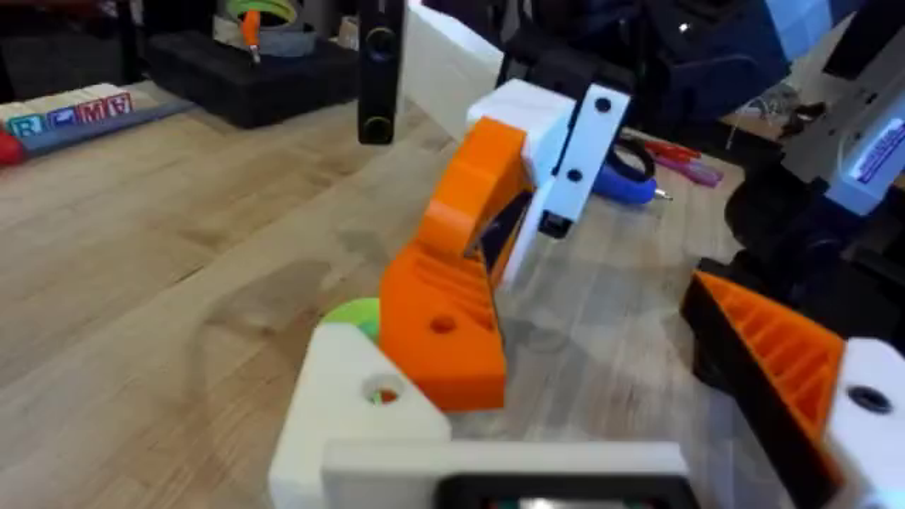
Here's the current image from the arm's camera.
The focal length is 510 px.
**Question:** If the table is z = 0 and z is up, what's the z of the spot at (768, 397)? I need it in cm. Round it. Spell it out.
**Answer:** Twenty-one centimetres

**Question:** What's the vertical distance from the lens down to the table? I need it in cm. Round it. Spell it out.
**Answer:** Twenty-eight centimetres

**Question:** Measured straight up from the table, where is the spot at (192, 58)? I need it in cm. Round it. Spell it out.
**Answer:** Six centimetres

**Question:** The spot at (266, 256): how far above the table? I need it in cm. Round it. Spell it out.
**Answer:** Zero centimetres

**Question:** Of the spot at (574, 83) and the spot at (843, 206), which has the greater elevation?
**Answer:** The spot at (574, 83)

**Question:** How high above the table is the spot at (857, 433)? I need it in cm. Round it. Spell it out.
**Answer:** Twenty-two centimetres

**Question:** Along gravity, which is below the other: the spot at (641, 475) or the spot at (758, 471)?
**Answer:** The spot at (758, 471)

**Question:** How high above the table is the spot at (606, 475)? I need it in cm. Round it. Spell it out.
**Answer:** Twenty-two centimetres

